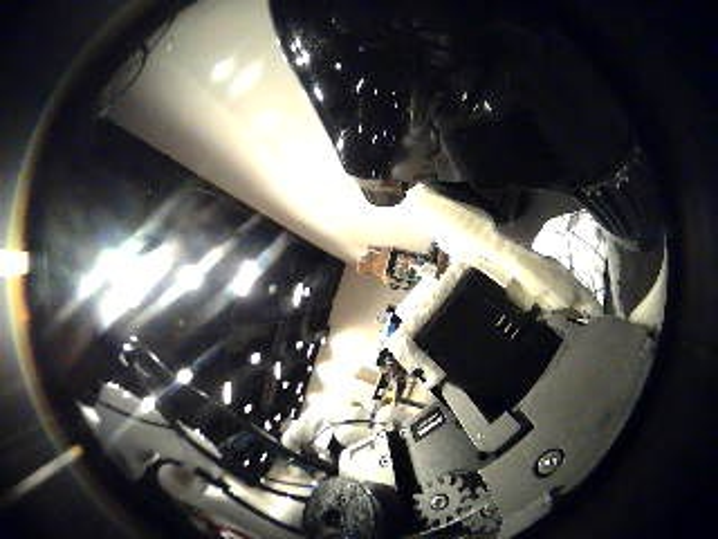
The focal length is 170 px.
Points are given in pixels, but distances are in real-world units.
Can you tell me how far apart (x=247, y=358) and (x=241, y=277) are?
2.16 metres

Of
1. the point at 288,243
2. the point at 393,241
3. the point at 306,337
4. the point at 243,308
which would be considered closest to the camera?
the point at 393,241

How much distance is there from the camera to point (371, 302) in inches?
237.05

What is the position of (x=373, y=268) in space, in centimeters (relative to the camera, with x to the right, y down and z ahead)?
(26.0, 4.1, 266.6)

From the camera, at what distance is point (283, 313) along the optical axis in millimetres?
4297

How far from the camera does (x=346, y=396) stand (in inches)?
199.34

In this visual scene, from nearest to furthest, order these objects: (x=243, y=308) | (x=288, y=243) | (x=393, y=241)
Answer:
(x=393, y=241)
(x=243, y=308)
(x=288, y=243)

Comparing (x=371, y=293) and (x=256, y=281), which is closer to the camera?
(x=256, y=281)

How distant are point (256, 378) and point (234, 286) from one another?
9.333ft

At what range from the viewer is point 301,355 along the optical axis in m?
5.29

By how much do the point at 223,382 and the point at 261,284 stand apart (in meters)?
2.51

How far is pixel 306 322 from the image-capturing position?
17.172 ft

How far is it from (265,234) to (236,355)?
9.208 ft

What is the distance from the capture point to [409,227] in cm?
173.9

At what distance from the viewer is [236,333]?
3.03 metres

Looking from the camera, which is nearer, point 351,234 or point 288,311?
point 351,234

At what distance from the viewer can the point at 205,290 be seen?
234.1cm

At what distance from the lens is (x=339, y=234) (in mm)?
2819

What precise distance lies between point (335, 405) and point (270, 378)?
2680 millimetres

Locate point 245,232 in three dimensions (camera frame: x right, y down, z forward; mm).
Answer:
(-2164, -649, 2935)

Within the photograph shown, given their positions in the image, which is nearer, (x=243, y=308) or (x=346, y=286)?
(x=243, y=308)

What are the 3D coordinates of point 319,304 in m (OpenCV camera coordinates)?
(-1.284, 1.330, 5.754)

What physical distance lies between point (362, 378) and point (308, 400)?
2586 mm
